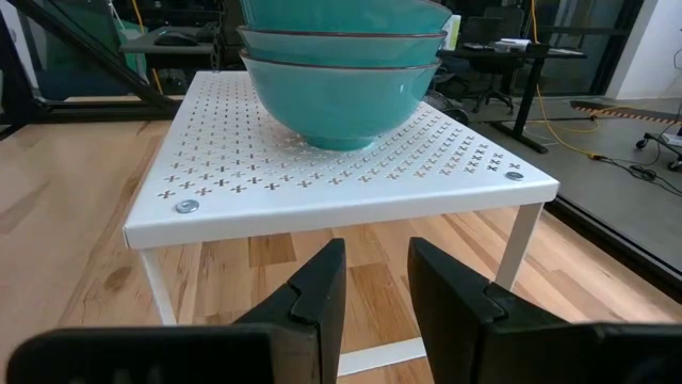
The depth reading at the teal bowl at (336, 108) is 17.7 centimetres.
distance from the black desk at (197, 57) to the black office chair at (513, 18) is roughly 286.6 centimetres
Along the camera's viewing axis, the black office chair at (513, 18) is 290.2 centimetres out.
